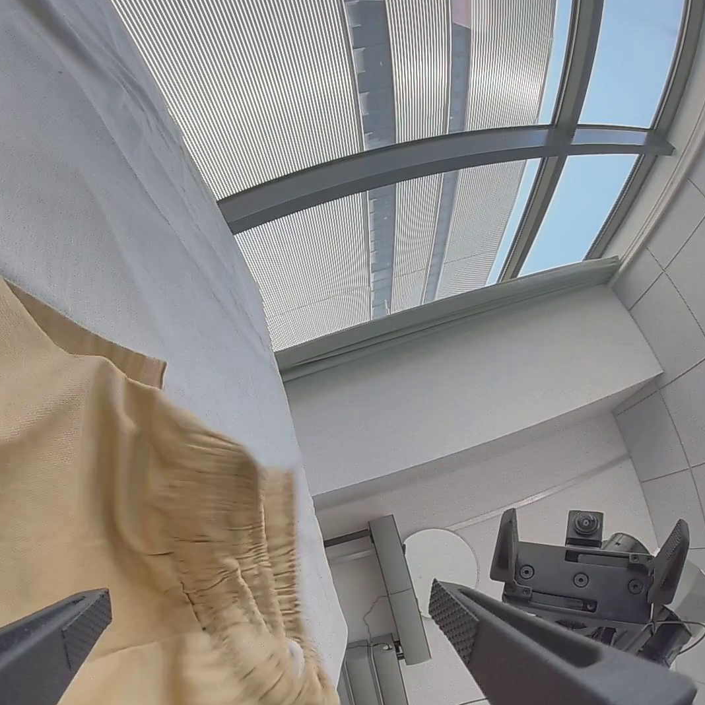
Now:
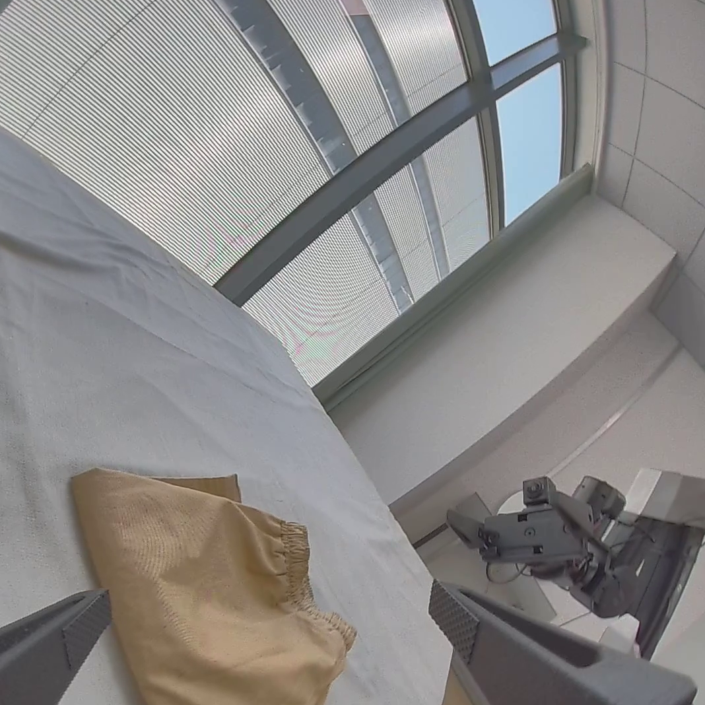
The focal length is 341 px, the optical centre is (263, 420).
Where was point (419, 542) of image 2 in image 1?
[326, 545]
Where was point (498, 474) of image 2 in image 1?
[413, 507]
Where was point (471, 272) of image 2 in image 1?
[457, 307]
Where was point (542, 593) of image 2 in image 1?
[420, 631]
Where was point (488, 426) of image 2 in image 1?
[426, 456]
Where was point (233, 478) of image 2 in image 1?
[159, 369]
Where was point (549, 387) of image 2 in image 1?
[495, 442]
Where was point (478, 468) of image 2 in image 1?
[398, 493]
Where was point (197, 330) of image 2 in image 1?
[180, 210]
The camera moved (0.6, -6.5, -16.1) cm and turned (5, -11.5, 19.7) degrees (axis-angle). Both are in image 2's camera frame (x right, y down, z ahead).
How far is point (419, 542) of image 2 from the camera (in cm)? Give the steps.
Match in image 1: (326, 545)
Lens distortion: too large to triangulate
Depth ≈ 235.6 cm
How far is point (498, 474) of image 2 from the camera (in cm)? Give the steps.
Match in image 1: (413, 507)
Lens distortion: too large to triangulate
Depth ≈ 221.6 cm
